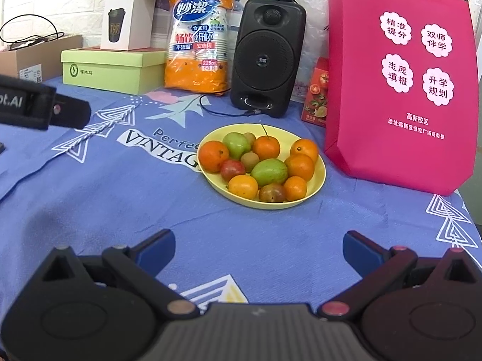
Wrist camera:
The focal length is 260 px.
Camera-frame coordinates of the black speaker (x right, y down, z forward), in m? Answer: (0.027, -0.260, 0.442)
